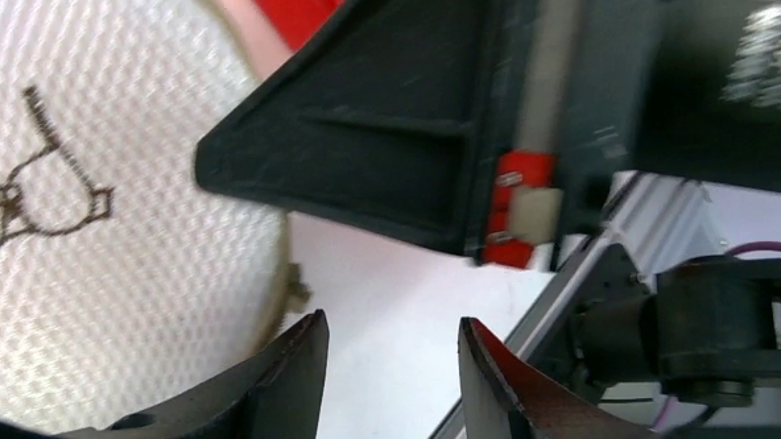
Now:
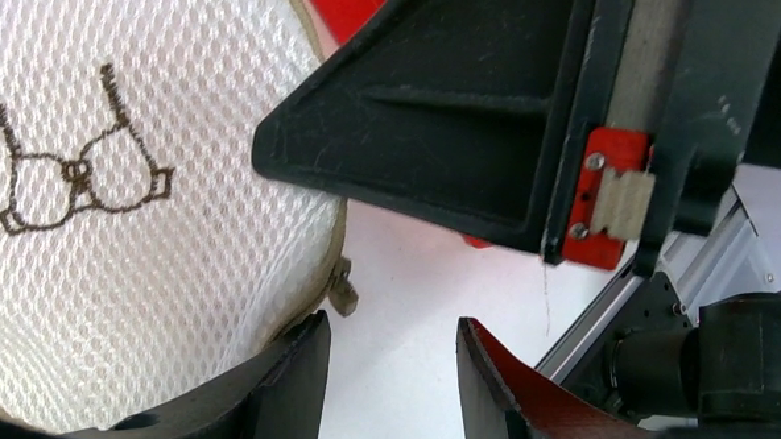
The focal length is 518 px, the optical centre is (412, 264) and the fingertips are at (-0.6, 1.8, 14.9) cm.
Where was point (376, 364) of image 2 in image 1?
[341, 356]
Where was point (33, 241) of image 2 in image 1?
out of view
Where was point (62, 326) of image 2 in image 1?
[4, 353]
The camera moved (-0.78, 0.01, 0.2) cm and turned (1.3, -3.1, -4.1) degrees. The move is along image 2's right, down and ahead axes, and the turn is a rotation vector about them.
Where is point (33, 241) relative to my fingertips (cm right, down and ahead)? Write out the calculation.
In image 1: out of view, so can't triangulate
Depth ≈ 13.3 cm
Right of the camera ≈ -9.9 cm
Down from the camera ≈ -0.6 cm
From the fingertips = (right, down, depth) − fingertips = (-9.9, -0.6, 13.3) − (-0.6, 1.8, 14.9) = (-9.3, -2.4, -1.6) cm
Between the fingers? no
